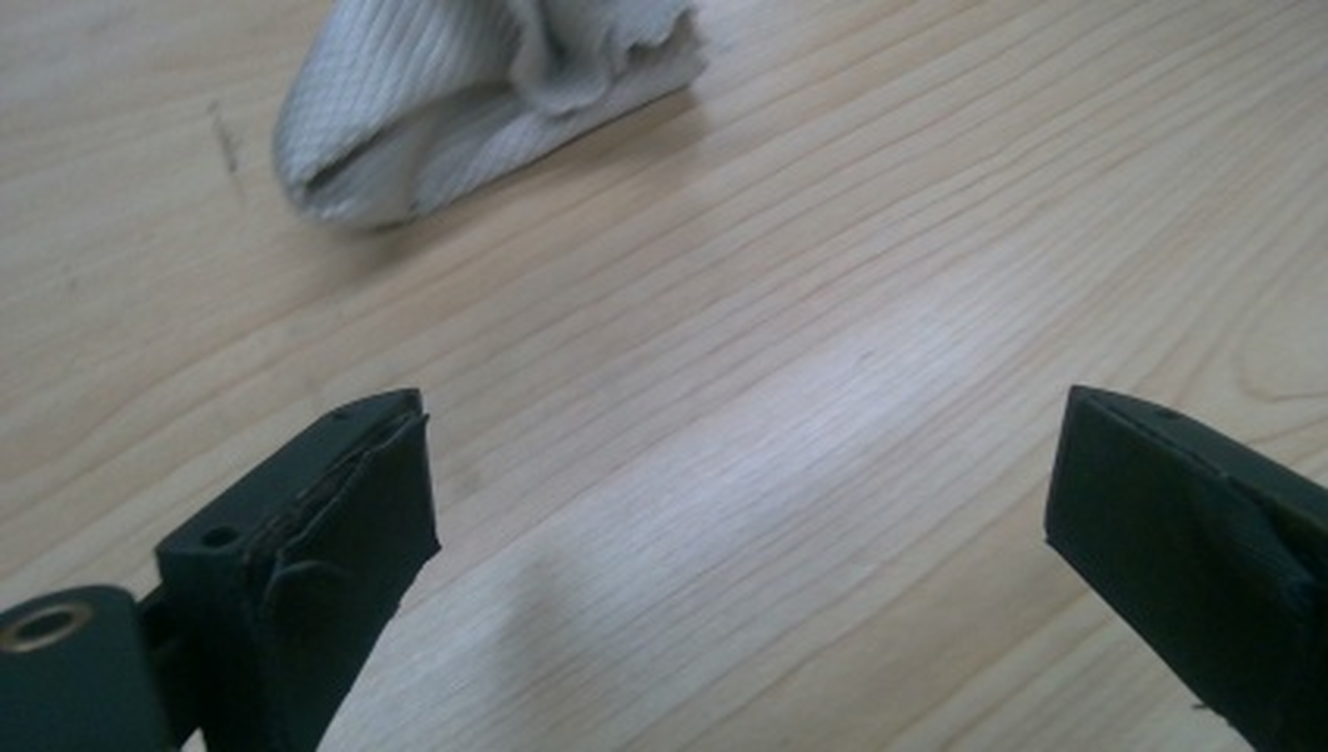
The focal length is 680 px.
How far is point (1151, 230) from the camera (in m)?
0.16
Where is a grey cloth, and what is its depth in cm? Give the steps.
Pixel: (449, 86)
Endpoints: (283, 112), (621, 112)
Span in pixels = 621 - 283 = 338 px
Physical span: about 7.9 cm
Distance = focal length * physical span / span in pixels = 680 * 7.9 / 338 = 15.9 cm
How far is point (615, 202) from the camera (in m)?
0.17
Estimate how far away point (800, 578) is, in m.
0.12
